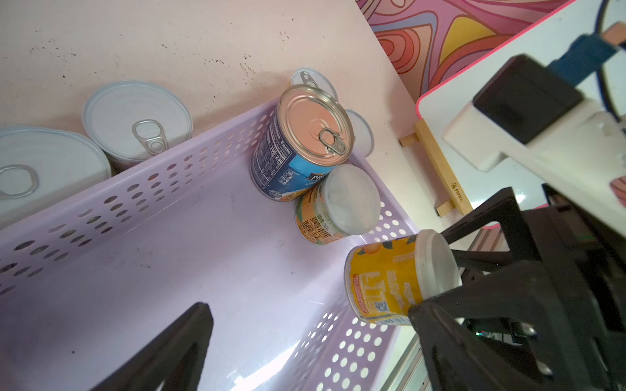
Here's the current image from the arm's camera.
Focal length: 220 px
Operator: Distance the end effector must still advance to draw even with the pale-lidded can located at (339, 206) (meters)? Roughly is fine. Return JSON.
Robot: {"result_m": 0.14}
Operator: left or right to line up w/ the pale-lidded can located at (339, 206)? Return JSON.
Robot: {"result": "right"}
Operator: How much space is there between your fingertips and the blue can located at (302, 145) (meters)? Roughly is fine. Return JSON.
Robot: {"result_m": 0.14}
